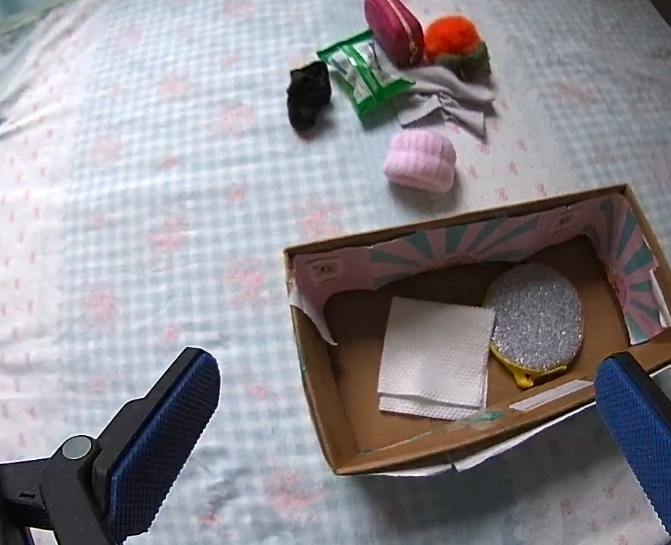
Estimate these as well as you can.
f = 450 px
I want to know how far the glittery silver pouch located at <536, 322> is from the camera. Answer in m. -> 0.384 meters.
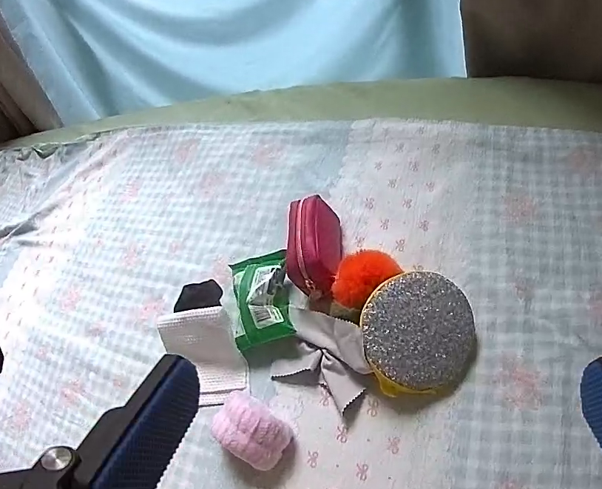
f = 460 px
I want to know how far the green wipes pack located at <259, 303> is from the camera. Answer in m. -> 0.473 meters.
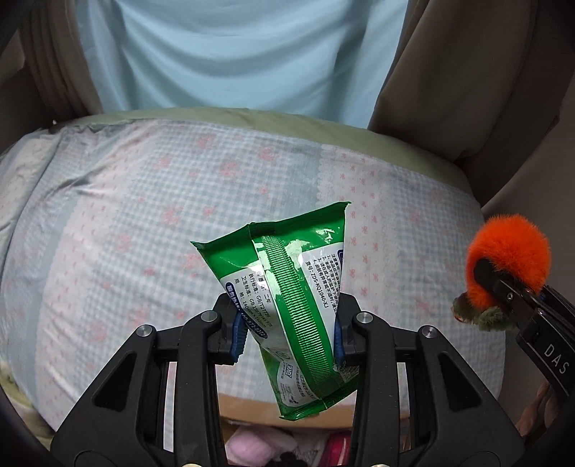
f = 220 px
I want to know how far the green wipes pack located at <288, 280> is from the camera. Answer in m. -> 0.088 meters.
